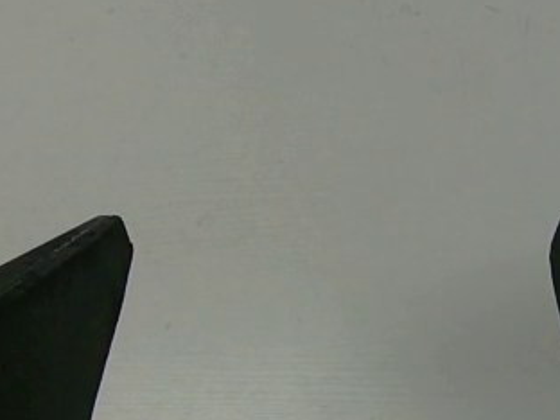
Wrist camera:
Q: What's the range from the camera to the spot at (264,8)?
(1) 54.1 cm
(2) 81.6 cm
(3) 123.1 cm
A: 1
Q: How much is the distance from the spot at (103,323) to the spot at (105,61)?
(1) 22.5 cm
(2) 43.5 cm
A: 2
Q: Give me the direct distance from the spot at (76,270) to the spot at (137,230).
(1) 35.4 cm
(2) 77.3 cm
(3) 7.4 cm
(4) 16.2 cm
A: 1
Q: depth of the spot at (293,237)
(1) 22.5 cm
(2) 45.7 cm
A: 2
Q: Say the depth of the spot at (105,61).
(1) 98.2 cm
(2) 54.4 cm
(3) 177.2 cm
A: 2
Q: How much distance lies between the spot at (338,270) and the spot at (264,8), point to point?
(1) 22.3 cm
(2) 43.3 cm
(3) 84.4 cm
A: 1
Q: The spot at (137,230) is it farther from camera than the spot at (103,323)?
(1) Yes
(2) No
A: 1
